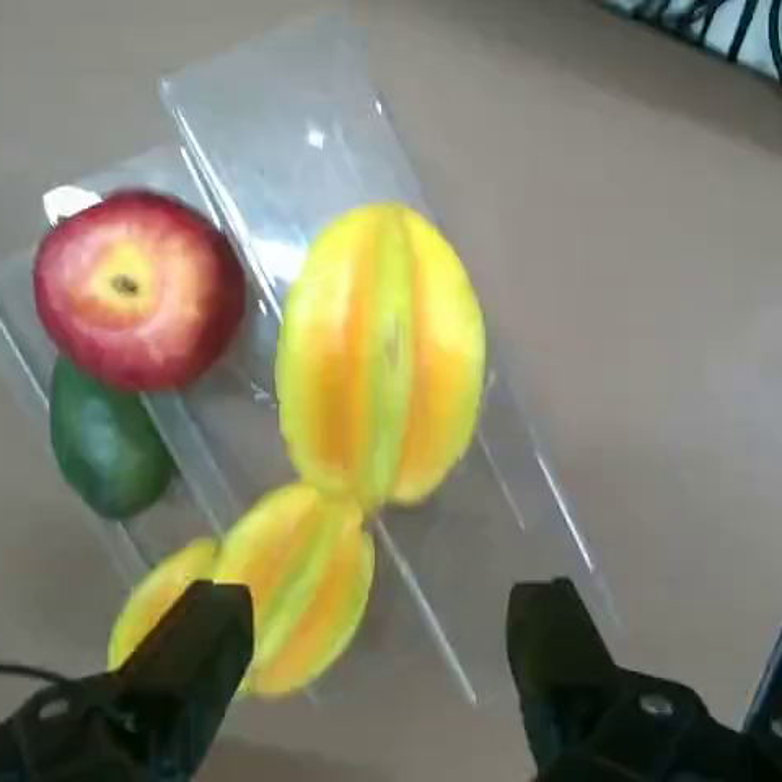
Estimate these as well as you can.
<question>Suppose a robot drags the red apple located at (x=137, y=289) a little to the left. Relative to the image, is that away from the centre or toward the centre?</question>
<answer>away from the centre</answer>
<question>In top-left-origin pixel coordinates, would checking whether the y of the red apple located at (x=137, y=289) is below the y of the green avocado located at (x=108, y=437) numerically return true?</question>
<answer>yes</answer>
